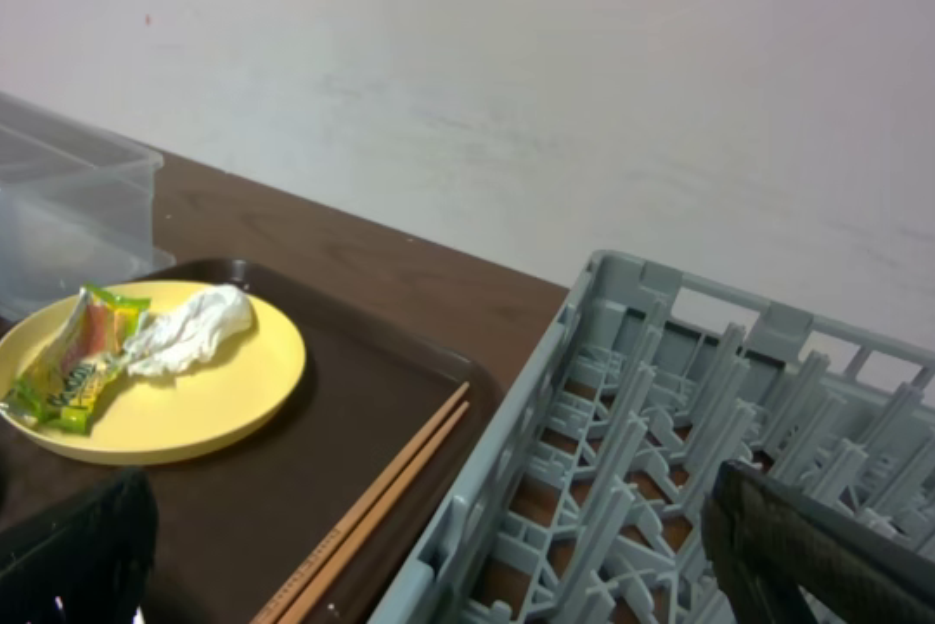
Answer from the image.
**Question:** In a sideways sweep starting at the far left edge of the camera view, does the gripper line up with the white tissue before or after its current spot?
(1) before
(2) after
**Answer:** 1

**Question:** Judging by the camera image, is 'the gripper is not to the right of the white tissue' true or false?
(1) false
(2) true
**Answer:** 1

